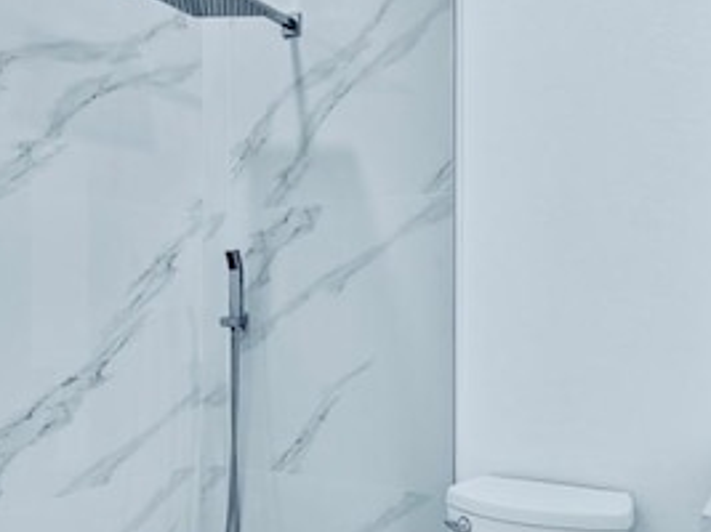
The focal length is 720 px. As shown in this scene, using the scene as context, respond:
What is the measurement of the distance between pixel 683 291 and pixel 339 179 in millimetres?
883

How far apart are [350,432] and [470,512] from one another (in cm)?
42

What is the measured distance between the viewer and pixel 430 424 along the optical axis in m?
1.73

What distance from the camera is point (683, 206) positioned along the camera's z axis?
1.46 meters

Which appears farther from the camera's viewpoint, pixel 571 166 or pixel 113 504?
pixel 113 504

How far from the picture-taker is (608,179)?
5.11ft

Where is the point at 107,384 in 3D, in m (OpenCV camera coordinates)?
(-0.61, 0.31, 1.95)

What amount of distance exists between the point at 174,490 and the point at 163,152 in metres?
0.93

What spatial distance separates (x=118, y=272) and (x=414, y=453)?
2.93ft

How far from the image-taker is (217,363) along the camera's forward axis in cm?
211

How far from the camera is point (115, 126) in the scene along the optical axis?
2.01m

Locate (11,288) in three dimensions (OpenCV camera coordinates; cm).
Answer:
(-75, 6, 178)

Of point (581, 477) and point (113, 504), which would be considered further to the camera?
point (113, 504)

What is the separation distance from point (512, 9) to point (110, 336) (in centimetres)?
129

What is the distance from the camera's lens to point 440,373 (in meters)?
1.74

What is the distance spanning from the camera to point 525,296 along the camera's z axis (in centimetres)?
166

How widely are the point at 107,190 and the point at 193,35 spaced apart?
0.51 metres

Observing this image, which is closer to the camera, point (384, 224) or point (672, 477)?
point (672, 477)

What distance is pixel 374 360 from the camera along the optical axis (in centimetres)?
179

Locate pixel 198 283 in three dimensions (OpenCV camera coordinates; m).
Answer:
(-0.42, 0.06, 2.14)

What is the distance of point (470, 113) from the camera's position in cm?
178
